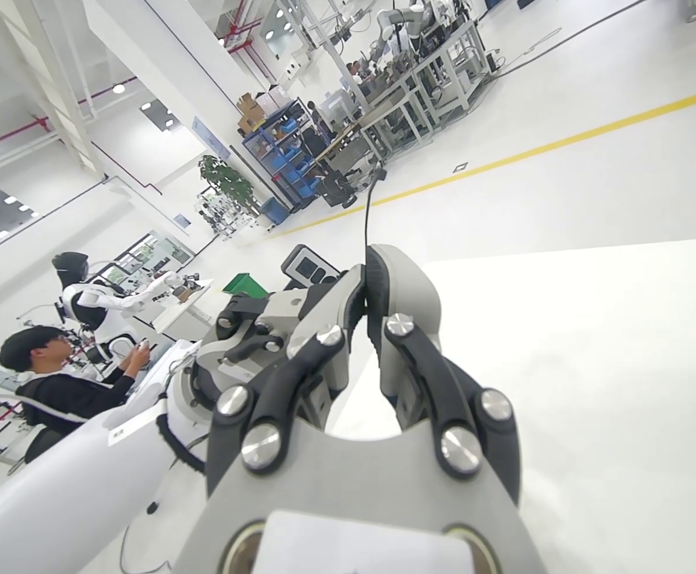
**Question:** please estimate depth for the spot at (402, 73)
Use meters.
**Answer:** Roughly 3.176 m

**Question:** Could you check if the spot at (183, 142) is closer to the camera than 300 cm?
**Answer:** No

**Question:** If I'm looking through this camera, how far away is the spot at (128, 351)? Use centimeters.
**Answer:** Roughly 220.5 cm

